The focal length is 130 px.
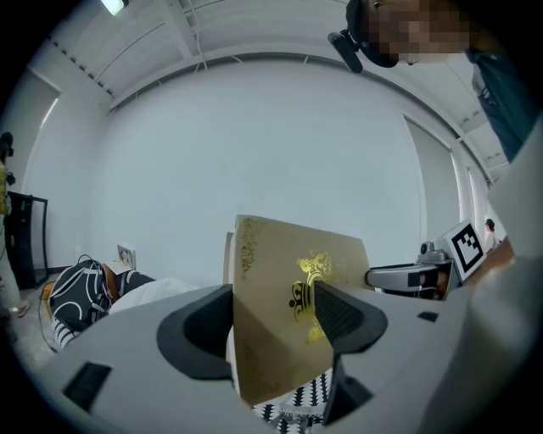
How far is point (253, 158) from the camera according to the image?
0.648m

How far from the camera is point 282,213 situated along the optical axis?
2.025ft

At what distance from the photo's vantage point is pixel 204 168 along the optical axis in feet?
2.134

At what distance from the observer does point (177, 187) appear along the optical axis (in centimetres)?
64.5

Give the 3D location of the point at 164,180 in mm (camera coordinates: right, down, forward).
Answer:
(-703, -242, 653)

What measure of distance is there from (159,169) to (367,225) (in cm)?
133.3

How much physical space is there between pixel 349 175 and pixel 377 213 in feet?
0.874

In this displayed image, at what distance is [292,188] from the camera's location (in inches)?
24.73

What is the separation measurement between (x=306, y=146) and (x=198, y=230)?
751mm

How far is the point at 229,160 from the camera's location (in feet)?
2.134

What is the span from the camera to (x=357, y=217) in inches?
23.89

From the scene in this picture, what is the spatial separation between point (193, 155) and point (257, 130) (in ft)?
1.368

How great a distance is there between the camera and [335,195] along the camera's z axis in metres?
0.620

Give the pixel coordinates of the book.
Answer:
[292,309]

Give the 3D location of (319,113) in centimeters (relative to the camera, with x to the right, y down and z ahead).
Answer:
(29.8, -69.2, 66.8)
